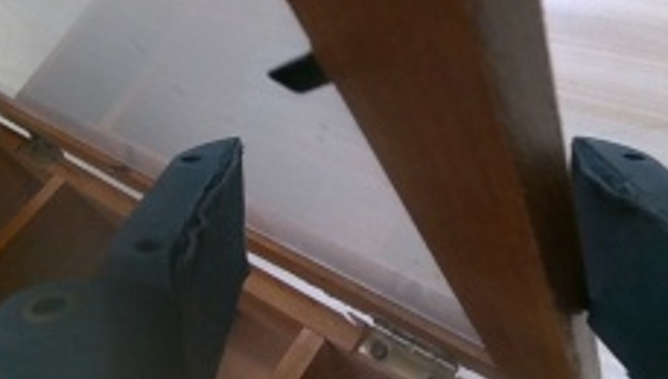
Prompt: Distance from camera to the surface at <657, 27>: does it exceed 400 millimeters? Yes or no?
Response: no

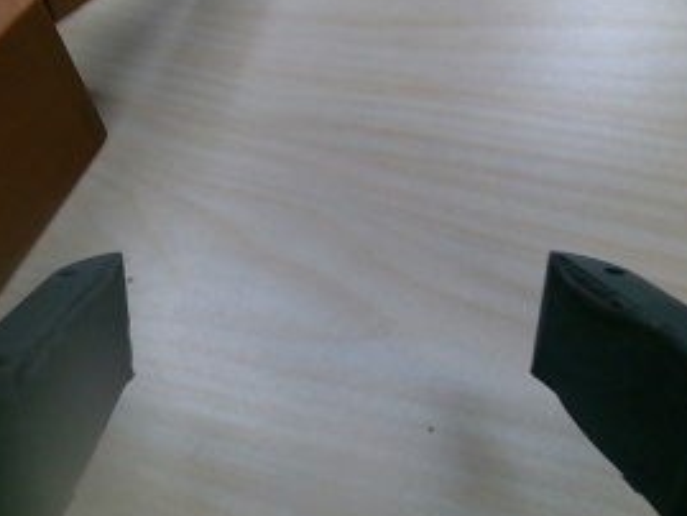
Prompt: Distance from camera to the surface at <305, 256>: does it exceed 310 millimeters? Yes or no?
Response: no

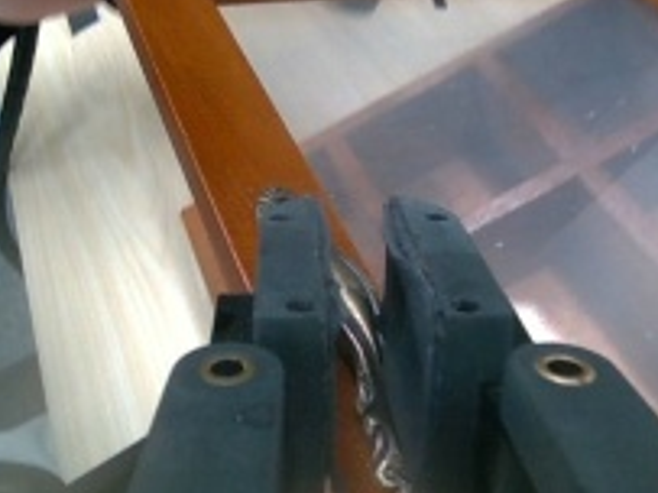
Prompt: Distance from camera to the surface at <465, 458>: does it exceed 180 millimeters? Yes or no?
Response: no

